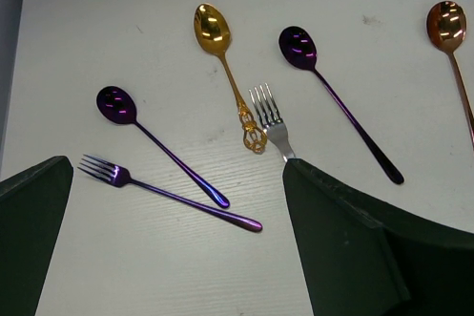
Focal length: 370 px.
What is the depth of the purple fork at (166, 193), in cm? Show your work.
Physical size ≈ 22.2 cm
Edge pixels: (80, 163), (262, 228)
Size in the image = √((262 − 80)² + (228 − 163)²) = 193 px
Distance from the camera = focal length × physical size ÷ size in the image = 370 × 22.2 ÷ 193 = 42.6 cm
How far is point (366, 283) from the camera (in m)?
0.080
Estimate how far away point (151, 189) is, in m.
0.411
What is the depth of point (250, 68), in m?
0.449
